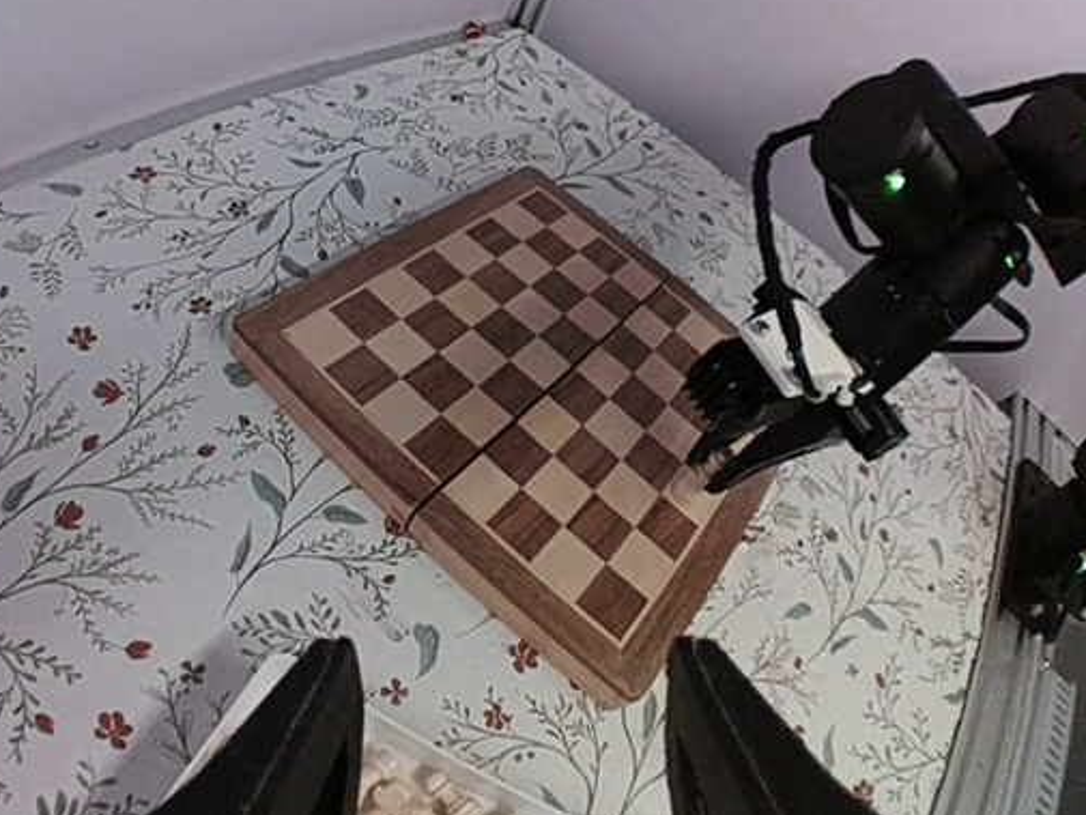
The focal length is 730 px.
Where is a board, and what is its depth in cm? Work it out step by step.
Location: (487, 364)
Opposite edges: (370, 248), (721, 567)
Size in the image = √((721 − 370)² + (567 − 248)²) = 474 px
Actual size ≈ 28.4 cm
Depth = focal length × actual size / size in the image = 730 × 28.4 / 474 = 43.7 cm
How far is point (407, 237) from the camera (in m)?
0.47
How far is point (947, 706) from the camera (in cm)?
38.4
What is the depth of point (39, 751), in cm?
22.2
